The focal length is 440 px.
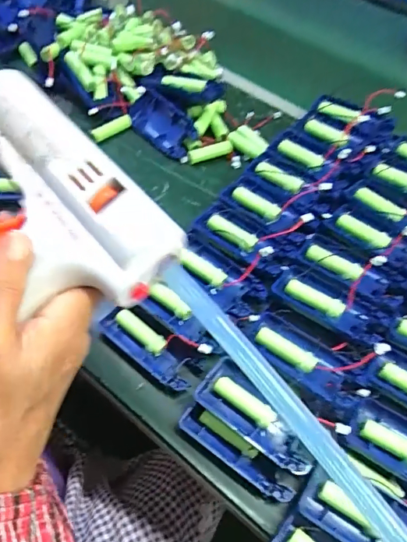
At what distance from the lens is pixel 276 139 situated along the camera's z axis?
1.619ft

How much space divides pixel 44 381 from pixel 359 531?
241 mm

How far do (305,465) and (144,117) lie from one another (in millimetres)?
406

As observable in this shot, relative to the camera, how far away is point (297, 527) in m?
0.292

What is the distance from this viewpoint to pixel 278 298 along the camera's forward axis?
0.383 meters

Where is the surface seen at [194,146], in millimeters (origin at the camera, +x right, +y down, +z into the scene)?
(-13, -138, 506)

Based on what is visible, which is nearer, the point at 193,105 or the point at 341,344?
the point at 341,344

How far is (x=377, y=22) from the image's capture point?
2.305 ft

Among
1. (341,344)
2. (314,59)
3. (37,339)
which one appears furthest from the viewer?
(314,59)

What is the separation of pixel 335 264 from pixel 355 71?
41.6 centimetres

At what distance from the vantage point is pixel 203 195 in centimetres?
48.2

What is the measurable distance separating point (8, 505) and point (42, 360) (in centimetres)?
6.9

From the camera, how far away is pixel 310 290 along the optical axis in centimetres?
38.6

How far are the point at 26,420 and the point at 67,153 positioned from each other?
0.143 metres

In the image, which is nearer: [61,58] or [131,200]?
[131,200]

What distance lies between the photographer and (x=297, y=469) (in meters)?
0.303

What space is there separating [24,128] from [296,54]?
0.573m

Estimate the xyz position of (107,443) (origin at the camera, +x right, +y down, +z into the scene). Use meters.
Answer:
(-0.156, 0.282, 0.676)

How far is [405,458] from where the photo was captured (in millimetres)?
319

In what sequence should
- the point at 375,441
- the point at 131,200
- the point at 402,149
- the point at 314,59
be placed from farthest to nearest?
the point at 314,59 > the point at 402,149 > the point at 375,441 > the point at 131,200

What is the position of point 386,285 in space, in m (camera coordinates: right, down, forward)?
(0.160, 0.015, 0.409)

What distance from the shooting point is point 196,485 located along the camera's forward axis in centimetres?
49.4

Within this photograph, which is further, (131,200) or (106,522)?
(106,522)
